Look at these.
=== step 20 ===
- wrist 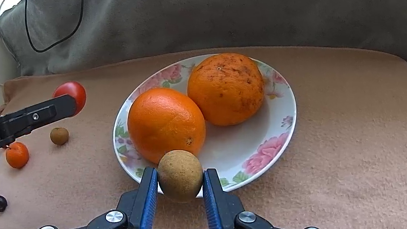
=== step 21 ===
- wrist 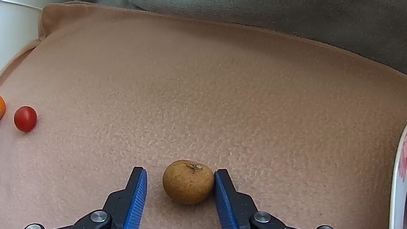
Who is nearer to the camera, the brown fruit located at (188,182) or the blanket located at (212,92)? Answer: the brown fruit
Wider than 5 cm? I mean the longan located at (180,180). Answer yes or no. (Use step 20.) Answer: no
